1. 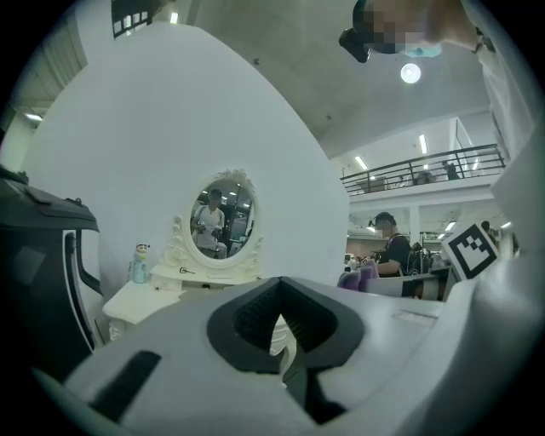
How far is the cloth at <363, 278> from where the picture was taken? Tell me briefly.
It's 0.15 m away.

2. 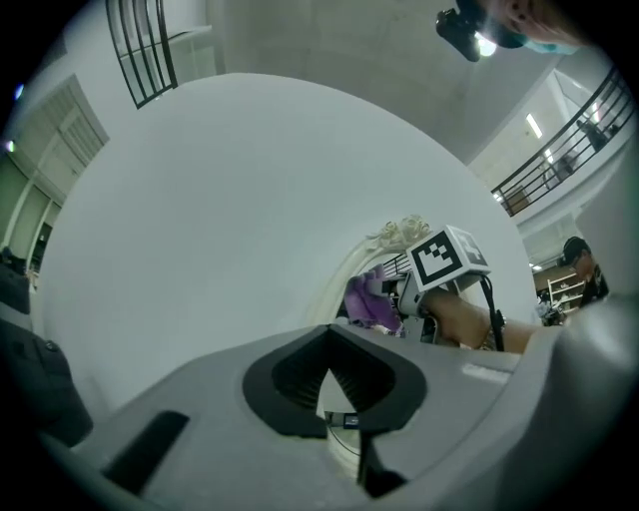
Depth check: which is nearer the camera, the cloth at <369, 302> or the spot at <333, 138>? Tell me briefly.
The cloth at <369, 302>, I think.

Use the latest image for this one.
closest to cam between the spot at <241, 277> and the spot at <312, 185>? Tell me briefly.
The nearer one is the spot at <241, 277>.

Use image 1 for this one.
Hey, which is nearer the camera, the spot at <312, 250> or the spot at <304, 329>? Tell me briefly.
That's the spot at <304, 329>.

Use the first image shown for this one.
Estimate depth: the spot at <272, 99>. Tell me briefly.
Looks like 1.16 m.

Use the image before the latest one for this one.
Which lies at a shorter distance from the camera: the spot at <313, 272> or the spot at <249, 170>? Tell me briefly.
That would be the spot at <249, 170>.

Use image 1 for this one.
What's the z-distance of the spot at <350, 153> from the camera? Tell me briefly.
Around 4.24 m.

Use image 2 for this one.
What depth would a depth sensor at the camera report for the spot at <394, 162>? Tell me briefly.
About 0.50 m.

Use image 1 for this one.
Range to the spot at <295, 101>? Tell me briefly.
The spot at <295, 101> sits about 3.34 m away.

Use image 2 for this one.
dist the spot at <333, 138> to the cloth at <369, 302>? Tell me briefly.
That's roughly 0.57 m.

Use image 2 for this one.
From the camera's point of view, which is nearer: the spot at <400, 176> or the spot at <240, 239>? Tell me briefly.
It's the spot at <240, 239>.

